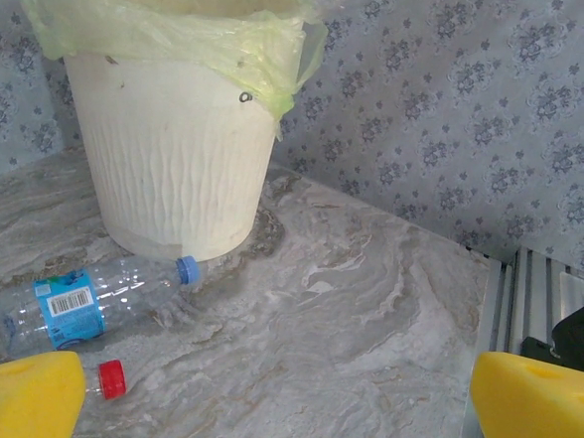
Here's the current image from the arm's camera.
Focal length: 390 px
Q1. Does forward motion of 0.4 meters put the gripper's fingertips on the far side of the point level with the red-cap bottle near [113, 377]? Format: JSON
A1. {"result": true}

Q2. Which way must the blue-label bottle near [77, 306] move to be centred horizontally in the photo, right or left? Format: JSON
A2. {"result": "right"}

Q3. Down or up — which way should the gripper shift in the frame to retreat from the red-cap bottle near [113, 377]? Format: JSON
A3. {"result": "up"}

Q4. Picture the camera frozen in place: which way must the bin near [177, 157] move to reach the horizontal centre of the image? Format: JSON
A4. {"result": "right"}

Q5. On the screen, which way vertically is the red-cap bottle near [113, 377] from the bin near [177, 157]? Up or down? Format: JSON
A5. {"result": "down"}

